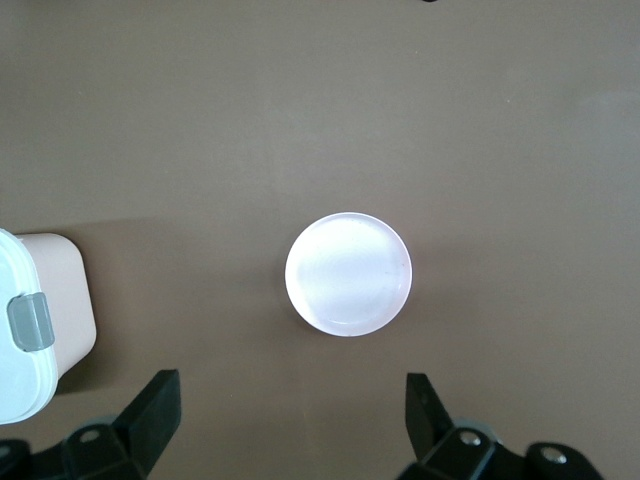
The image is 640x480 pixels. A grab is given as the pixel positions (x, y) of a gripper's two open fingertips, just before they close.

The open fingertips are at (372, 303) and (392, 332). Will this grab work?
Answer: Yes

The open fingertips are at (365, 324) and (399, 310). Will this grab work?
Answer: No

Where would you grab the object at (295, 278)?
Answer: [[344, 205], [344, 232]]

